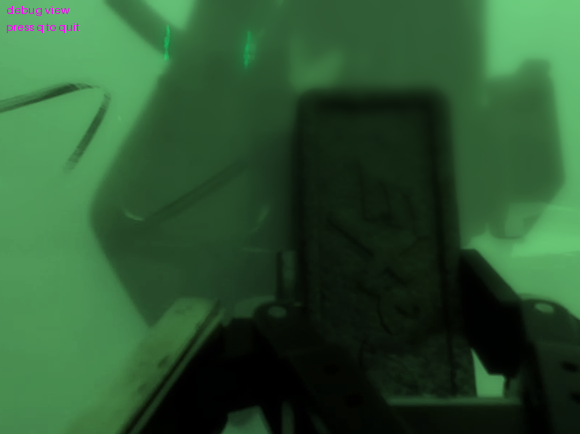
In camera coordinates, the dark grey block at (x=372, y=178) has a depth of 16.2 cm.
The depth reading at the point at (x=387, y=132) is 16.8 cm.
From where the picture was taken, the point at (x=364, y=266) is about 15.4 cm away.
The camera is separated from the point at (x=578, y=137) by 22.3 cm.
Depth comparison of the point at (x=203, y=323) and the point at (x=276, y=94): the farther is the point at (x=276, y=94).
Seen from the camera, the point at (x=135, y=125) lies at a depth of 21.1 cm.
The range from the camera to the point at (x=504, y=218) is 21.7 cm.
